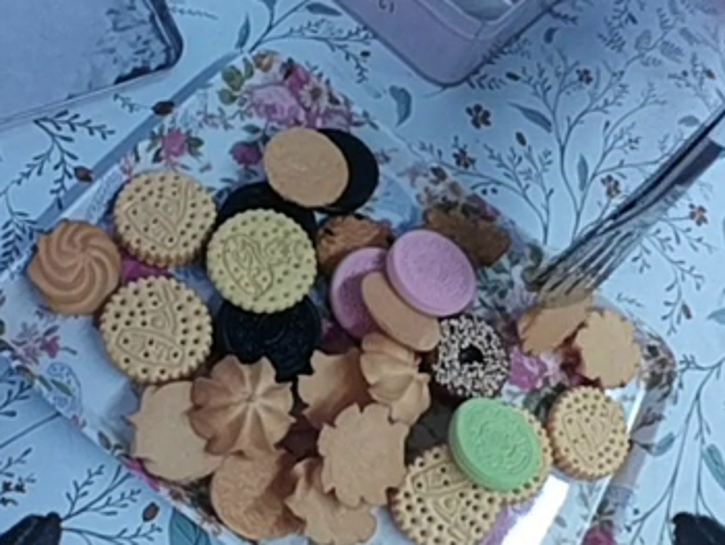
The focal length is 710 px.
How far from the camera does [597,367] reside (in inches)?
13.54

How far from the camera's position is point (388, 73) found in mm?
402

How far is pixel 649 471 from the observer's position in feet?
1.144

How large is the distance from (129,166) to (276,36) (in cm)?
12.9

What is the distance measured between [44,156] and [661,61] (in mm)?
439

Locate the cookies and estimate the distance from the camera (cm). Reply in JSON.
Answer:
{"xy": [332, 388], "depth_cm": 29.4}

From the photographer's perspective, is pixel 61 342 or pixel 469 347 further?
pixel 469 347

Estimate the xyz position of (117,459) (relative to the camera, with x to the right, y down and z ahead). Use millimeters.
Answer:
(-96, 74, 260)

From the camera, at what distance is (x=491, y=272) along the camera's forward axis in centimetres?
36.3

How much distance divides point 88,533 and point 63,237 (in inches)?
4.85

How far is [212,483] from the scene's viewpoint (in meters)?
0.270

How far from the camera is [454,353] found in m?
0.321

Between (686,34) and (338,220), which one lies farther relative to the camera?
(686,34)

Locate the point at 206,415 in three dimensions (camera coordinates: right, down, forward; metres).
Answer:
(-0.061, 0.057, 0.270)

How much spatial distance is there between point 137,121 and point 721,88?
0.448 meters

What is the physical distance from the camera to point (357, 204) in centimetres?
34.4

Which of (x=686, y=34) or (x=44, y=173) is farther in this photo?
(x=686, y=34)

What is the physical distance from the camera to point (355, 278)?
318 mm
